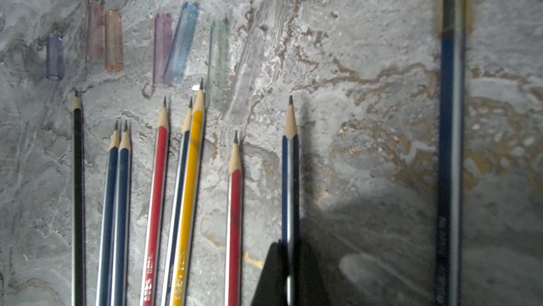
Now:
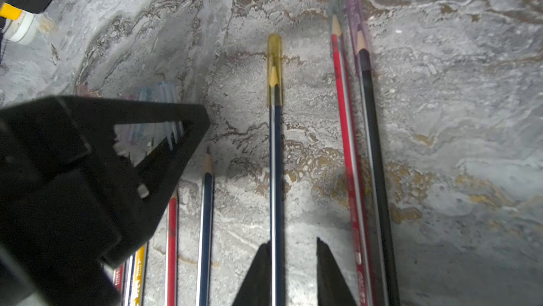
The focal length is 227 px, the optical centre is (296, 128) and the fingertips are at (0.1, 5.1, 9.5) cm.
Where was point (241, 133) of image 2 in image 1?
[365, 79]
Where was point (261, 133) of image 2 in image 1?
[409, 82]
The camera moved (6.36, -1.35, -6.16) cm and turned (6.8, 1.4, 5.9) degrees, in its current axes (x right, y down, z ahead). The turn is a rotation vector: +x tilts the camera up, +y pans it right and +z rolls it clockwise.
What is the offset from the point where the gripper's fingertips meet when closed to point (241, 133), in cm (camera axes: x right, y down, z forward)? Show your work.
In image 1: (365, 79)
Lens distortion: small
With the camera's turn undone = (365, 79) rotated by (-6.8, -1.4, -5.9) degrees = (354, 100)
Parallax in x = 354 - 241 = 113 px
Pixels from centre = 354 - 296 = 58 px
Depth = (focal length * move right - pixels from centre * move ahead) / parallax = (227 * 6.36 - 58 * (-6.16)) / 113 = (1443.72 - (-357.28)) / 113 = 1801 / 113 = 15.9 cm
Right of the camera = (x - centre x) * depth / focal length = (241 - 296) * 15.9 / 227 = -3.9 cm
Down from the camera = (y - centre y) * depth / focal length = (133 - 128) * 15.9 / 227 = 0.4 cm
Offset = (right, down, depth) - fingertips = (-3.9, 0.4, 15.9) - (0.1, 5.1, 9.5) = (-4.0, -4.7, 6.4) cm
Between the fingers? no
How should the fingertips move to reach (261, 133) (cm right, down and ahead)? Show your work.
In image 1: (409, 82)
Lens distortion: small
With the camera's turn undone = (409, 82) rotated by (-6.8, -1.4, -5.9) degrees = (396, 99)
Parallax in x = 396 - 261 = 135 px
Pixels from centre = 396 - 296 = 100 px
Depth = (focal length * move right - pixels from centre * move ahead) / parallax = (227 * 6.36 - 100 * (-6.16)) / 135 = (1443.72 - (-616)) / 135 = 2059.72 / 135 = 15.3 cm
Right of the camera = (x - centre x) * depth / focal length = (261 - 296) * 15.3 / 227 = -2.4 cm
Down from the camera = (y - centre y) * depth / focal length = (133 - 128) * 15.3 / 227 = 0.3 cm
Offset = (right, down, depth) - fingertips = (-2.4, 0.3, 15.3) - (0.1, 5.1, 9.5) = (-2.5, -4.8, 5.8) cm
Between the fingers? no
